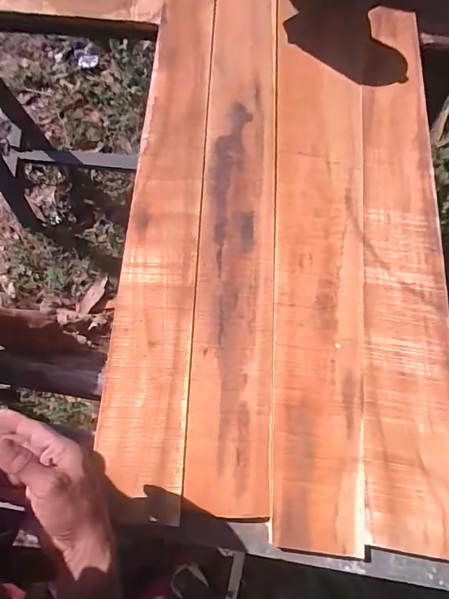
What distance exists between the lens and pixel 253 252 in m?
0.620

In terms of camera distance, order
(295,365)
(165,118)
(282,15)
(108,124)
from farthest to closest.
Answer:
1. (108,124)
2. (282,15)
3. (165,118)
4. (295,365)

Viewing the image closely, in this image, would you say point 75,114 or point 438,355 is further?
point 75,114

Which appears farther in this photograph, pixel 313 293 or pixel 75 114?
pixel 75 114

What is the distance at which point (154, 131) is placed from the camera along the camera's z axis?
0.705 m

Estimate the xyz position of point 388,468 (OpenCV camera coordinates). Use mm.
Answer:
(219, 227, 516)

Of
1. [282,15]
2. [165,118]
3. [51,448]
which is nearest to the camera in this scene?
[51,448]

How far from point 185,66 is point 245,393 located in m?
0.606

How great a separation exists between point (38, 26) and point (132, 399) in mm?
806

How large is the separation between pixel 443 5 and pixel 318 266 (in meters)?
0.703

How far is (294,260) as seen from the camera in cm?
61.8

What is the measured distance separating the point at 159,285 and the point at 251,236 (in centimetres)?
16.5

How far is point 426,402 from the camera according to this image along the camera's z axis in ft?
1.805

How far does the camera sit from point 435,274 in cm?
63.0

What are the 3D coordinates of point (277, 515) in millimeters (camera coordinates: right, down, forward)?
(68, 278, 481)

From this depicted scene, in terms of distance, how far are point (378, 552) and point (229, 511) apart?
0.209 meters

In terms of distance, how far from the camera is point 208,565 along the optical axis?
1094mm

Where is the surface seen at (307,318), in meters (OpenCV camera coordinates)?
(0.123, 0.031, 0.587)

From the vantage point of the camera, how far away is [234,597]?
3.453 ft

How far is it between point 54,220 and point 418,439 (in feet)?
4.898

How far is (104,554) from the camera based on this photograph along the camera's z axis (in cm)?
30.7

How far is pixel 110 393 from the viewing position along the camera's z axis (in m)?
0.531

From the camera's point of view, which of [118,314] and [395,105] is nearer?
[118,314]
